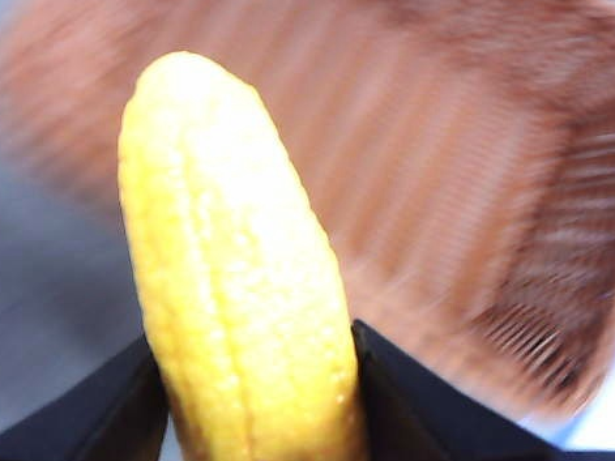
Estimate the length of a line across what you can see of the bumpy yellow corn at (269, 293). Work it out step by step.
Physical span ≈ 3.5 cm
Opposite edges: (143, 318), (341, 280)
Span in pixels = √((341 − 143)² + (318 − 280)²) = 202 px
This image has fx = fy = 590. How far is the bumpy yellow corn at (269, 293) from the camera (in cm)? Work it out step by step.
Distance = focal length × physical span / span in pixels = 590 × 3.5 / 202 = 10.2 cm
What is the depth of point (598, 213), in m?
0.32
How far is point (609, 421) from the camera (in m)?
0.35
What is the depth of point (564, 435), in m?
0.34
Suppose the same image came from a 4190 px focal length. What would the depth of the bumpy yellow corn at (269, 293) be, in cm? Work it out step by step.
Distance = focal length × physical span / span in pixels = 4190 × 3.5 / 202 = 72.6 cm
